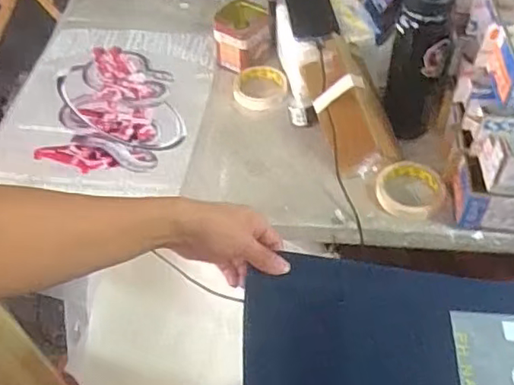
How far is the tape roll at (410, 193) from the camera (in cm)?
82.0
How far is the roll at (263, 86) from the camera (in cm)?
99.8
